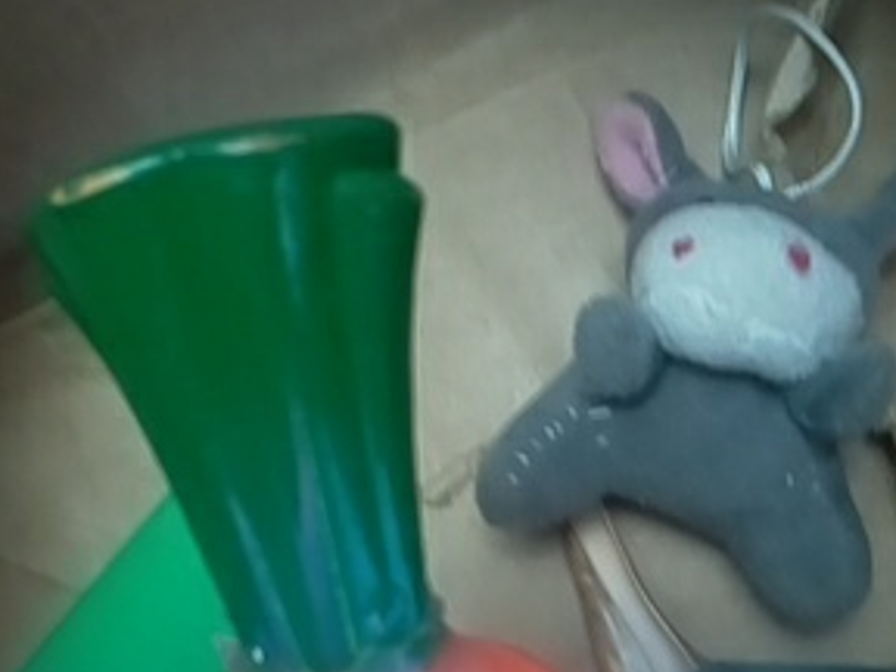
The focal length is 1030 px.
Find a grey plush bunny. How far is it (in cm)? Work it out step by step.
Location: (707, 399)
Edge pixels: (576, 326), (892, 397)
Apparent span = sqrt((892 - 576)^2 + (397 - 326)^2) = 324 px
Physical span: about 4.7 cm
Distance = focal length * physical span / apparent span = 1030 * 4.7 / 324 = 14.9 cm
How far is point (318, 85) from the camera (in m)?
0.190
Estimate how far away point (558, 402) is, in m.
0.154
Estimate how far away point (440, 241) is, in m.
0.186
